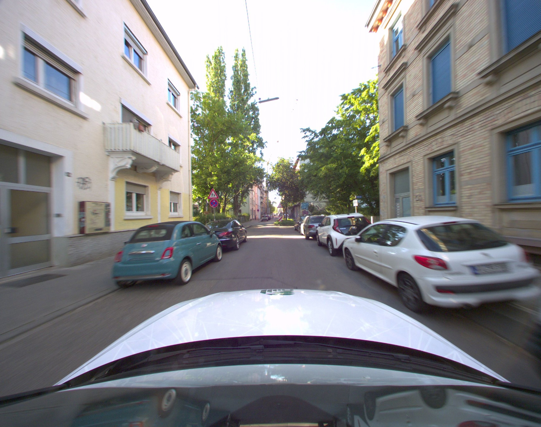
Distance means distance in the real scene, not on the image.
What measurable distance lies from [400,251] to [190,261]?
454 centimetres

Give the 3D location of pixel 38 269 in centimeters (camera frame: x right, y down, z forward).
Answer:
(-645, 155, 553)

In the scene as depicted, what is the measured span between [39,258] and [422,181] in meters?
13.0

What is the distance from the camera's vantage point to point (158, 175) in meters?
10.8

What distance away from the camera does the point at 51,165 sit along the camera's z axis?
6002 millimetres

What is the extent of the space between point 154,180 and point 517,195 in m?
13.5

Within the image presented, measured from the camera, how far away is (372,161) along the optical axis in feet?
42.7

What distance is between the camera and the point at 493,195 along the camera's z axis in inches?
207

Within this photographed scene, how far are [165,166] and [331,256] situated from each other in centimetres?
866

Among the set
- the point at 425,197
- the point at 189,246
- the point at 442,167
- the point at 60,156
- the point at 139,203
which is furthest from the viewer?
the point at 139,203

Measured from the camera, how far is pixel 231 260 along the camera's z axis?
6915 millimetres

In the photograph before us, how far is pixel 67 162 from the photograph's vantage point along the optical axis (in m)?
6.07

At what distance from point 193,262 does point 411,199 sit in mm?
8651

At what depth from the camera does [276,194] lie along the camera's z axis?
33.1 metres

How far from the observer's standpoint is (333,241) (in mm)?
7240

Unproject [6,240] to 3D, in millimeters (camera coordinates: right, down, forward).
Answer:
(-6476, 683, 4898)

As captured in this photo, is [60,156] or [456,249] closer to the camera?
[456,249]

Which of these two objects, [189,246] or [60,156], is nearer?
[189,246]

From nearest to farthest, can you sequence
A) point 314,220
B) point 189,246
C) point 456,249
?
point 456,249 → point 189,246 → point 314,220

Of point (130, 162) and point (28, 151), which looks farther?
point (130, 162)

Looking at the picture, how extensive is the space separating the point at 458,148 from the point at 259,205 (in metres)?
69.7

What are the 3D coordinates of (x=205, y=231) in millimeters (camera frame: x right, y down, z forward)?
(-2142, 607, 6313)

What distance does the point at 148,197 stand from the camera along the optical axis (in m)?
10.1
